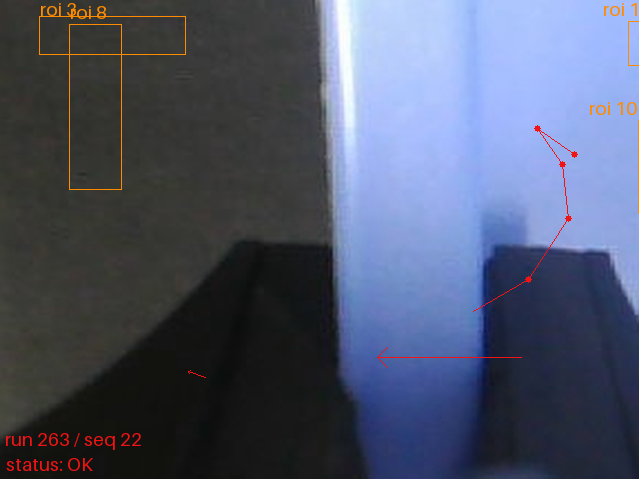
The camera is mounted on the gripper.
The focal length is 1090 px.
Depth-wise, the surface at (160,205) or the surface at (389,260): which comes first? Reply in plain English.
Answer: Looking at the surface at (160,205) and the surface at (389,260), the camera sits closer to the surface at (389,260).
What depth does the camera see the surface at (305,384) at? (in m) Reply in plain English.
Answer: The surface at (305,384) appears at a camera distance of 0.091 m.
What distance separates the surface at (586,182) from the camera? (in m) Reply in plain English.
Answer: The camera depth at the surface at (586,182) is 0.157 m.
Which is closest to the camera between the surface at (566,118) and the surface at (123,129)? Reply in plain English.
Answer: The surface at (566,118) and the surface at (123,129) differ in depth, and the closer of them is the surface at (566,118).
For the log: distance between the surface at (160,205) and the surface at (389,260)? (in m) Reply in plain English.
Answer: The segment joining the surface at (160,205) and the surface at (389,260) has a length of 0.230 m.
